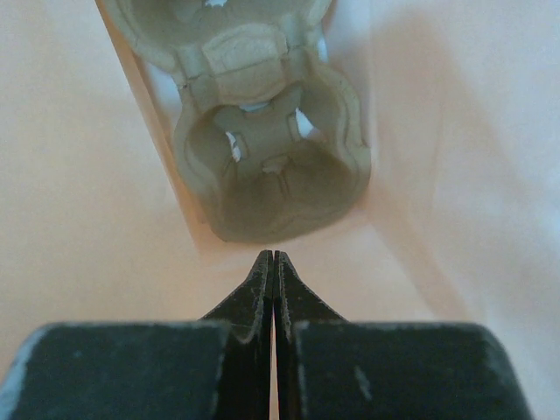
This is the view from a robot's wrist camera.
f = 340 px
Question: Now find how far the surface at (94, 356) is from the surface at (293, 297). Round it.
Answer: 7 cm.

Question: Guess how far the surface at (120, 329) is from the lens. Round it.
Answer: 3 cm.

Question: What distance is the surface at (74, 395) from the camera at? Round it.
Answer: 3 cm.

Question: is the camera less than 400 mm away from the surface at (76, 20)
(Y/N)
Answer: Y.

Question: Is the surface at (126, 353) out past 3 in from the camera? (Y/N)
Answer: N.

